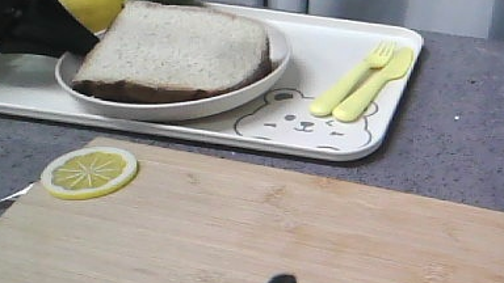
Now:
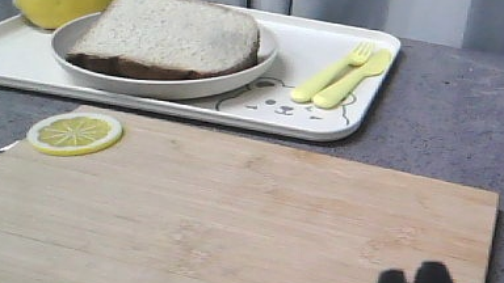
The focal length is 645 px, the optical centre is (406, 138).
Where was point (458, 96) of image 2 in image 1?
[485, 97]
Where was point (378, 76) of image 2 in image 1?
[401, 79]
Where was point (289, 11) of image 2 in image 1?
[306, 6]
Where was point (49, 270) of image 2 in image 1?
out of view
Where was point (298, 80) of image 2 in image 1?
[318, 89]
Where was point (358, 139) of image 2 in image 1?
[382, 156]
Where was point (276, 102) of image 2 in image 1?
[295, 118]
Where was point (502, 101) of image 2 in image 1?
out of view
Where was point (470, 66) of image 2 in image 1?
[497, 60]
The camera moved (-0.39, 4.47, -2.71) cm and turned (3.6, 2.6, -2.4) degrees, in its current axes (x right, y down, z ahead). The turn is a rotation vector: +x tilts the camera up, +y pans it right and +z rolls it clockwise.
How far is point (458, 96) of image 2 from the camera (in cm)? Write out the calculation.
In image 1: (485, 97)
Lens distortion: small
Without the rotation = (485, 97) rotated by (-3.6, -2.6, 2.4) degrees = (456, 140)
Parallax in y = 140 - 96 = 44 px
Pixels from centre = 140 - 138 = 2 px
Depth = (focal length * move down - pixels from centre * move ahead) / parallax = (645 * 4.47 - 2 * (-2.71)) / 44 = (2883.15 - (-5.42)) / 44 = 2888.57 / 44 = 65.6 cm
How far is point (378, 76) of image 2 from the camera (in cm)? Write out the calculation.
In image 1: (401, 79)
Lens distortion: small
Without the rotation = (401, 79) rotated by (-3.6, -2.6, 2.4) degrees = (373, 119)
Parallax in y = 119 - 76 = 43 px
Pixels from centre = 119 - 138 = -19 px
Depth = (focal length * move down - pixels from centre * move ahead) / parallax = (645 * 4.47 - (-19) * (-2.71)) / 43 = (2883.15 - 51.49) / 43 = 2831.66 / 43 = 65.9 cm
